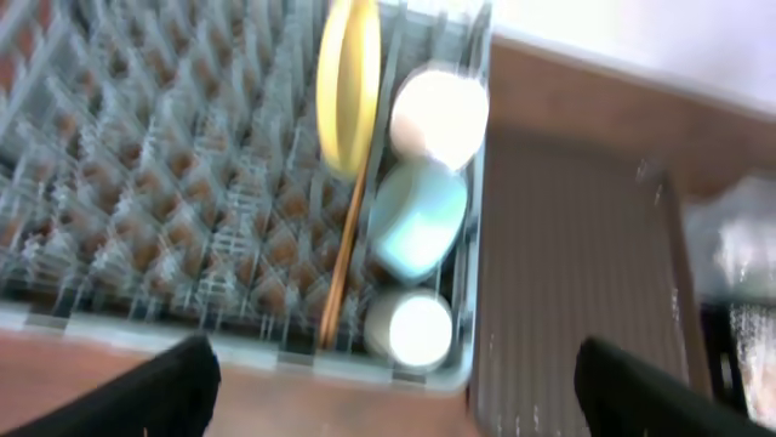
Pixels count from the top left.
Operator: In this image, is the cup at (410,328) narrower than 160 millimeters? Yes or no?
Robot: Yes
